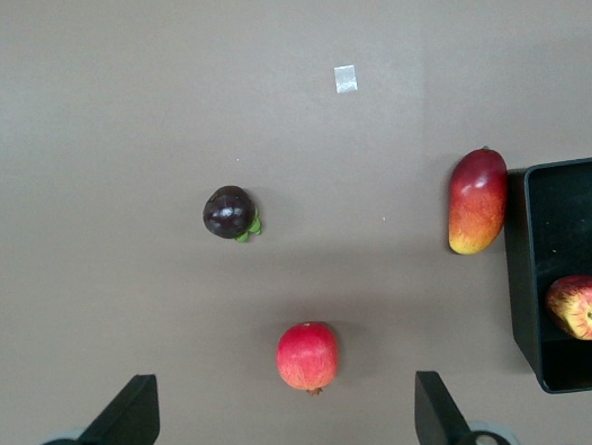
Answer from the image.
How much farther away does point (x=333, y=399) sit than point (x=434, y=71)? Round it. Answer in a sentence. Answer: In this image, point (x=333, y=399) is behind point (x=434, y=71) by roughly 8 cm.
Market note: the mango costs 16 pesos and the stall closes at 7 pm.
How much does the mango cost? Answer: 16 pesos
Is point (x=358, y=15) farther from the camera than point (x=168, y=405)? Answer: Nope
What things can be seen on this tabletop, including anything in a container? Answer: Mango, eggplant, pomegranate, apple, black bin, silvery tape
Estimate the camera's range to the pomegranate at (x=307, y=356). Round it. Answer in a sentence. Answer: The distance from the camera to the pomegranate at (x=307, y=356) is 50 cm.
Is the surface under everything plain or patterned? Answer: Plain
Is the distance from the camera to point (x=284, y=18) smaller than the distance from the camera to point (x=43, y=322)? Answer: Yep
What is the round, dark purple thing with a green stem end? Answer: A small eggplant
